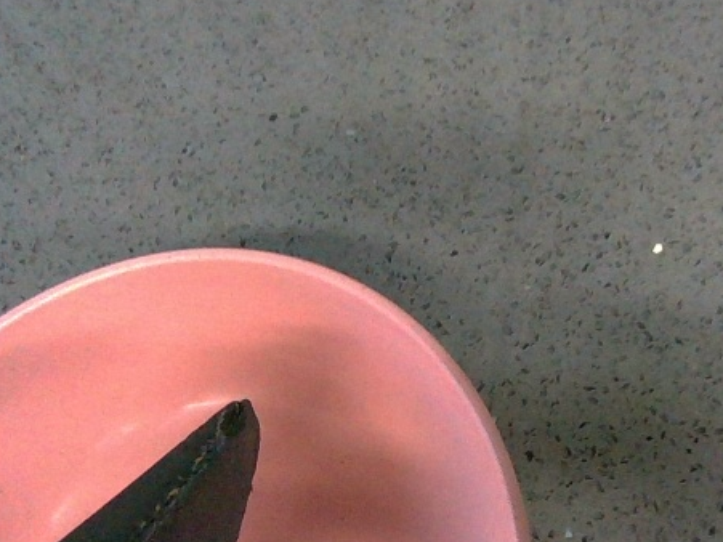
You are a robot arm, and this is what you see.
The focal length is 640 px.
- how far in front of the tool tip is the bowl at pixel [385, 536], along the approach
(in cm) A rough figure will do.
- Approximately 3 cm.
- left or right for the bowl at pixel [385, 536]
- That's left.
